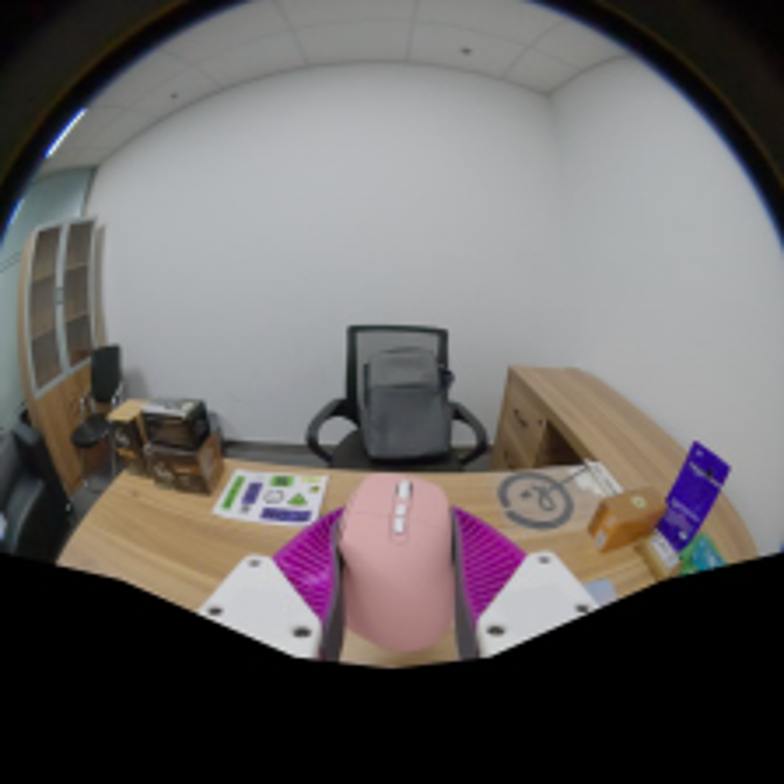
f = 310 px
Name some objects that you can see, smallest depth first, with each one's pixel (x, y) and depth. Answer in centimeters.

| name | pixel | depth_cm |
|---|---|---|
| brown cardboard box | [621, 519] | 34.4 |
| brown cardboard box | [201, 470] | 46.2 |
| white sticker sheet | [250, 495] | 50.3 |
| wooden cabinet | [526, 432] | 110.2 |
| gray backpack | [404, 407] | 111.4 |
| black office chair | [362, 341] | 125.6 |

